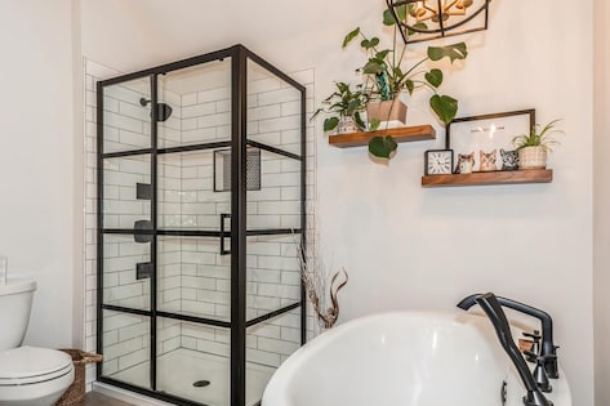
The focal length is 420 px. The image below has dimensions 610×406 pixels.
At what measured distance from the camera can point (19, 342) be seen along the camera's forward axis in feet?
6.65

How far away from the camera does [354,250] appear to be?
2590mm

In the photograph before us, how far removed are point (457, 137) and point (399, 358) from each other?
1.23 meters

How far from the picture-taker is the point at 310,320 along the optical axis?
270 centimetres

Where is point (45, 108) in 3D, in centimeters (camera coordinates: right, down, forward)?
(-152, -55, 245)

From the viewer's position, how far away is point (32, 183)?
93.1 inches

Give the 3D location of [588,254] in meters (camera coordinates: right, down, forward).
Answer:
(1.39, 0.26, 2.05)

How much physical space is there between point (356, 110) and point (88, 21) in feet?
5.79

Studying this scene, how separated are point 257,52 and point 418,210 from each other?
1.57 metres

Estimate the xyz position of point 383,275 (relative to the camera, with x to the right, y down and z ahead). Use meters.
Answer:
(0.47, 0.44, 2.50)

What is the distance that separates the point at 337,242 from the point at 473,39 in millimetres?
1389

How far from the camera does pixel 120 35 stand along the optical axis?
112 inches

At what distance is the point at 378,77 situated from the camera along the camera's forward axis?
7.68 feet

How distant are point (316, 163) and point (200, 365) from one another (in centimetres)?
144

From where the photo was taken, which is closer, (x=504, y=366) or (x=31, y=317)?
(x=504, y=366)

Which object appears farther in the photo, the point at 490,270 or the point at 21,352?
the point at 490,270

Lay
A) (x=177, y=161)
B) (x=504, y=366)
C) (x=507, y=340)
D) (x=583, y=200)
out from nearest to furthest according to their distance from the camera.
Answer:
1. (x=507, y=340)
2. (x=504, y=366)
3. (x=583, y=200)
4. (x=177, y=161)

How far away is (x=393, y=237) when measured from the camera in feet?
8.14

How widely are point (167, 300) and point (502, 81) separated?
88.6 inches

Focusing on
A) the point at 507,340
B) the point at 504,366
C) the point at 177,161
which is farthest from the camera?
the point at 177,161

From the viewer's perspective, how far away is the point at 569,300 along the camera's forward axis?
6.86 ft

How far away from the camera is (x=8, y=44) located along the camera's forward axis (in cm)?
229

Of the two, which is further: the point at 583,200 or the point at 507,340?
the point at 583,200
